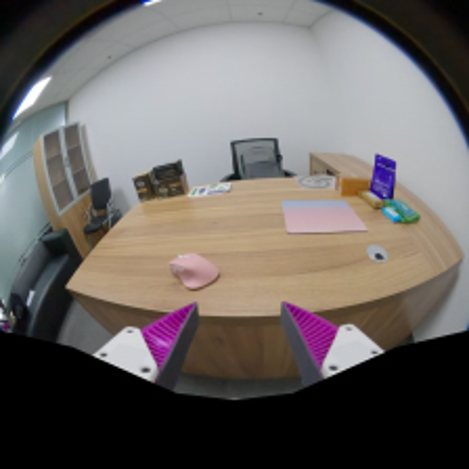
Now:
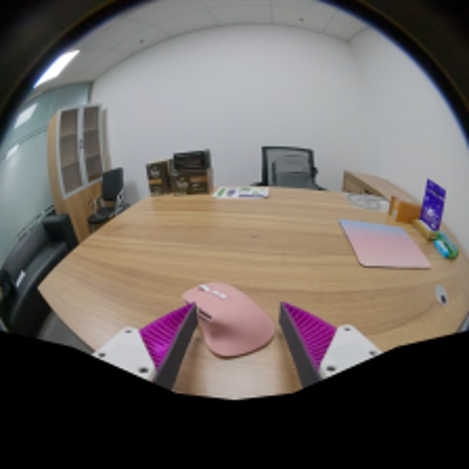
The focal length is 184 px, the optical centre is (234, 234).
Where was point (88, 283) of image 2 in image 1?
[109, 271]
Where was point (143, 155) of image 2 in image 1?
[125, 163]
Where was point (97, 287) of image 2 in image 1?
[116, 271]
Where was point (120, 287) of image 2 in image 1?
[132, 267]
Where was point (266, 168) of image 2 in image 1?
[236, 161]
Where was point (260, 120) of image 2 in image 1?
[228, 116]
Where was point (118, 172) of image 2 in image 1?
[104, 182]
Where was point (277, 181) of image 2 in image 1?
[246, 171]
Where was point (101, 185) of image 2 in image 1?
[91, 196]
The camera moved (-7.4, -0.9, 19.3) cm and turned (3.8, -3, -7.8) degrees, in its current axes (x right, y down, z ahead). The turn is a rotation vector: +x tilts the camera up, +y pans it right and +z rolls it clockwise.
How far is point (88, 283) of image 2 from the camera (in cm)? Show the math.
Same point in image 1: (109, 271)
Lens distortion: too large to triangulate
Estimated depth ≈ 26.4 cm
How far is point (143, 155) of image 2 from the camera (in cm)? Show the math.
Same point in image 1: (125, 163)
Lens distortion: too large to triangulate
Estimated depth ≈ 200.6 cm
